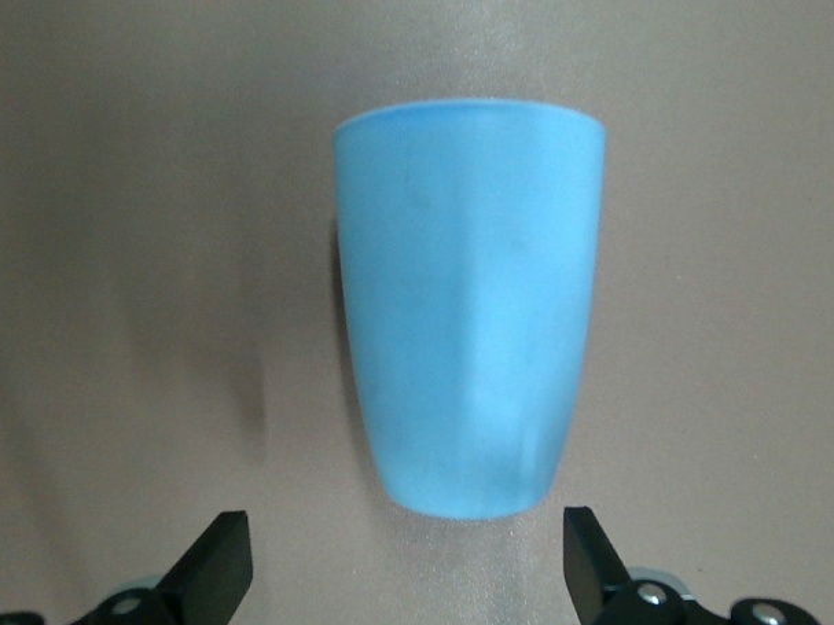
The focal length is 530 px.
**In the end effector's frame, what is the left/right and up/down move toward the cup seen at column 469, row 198?**
right by 17mm, up by 95mm

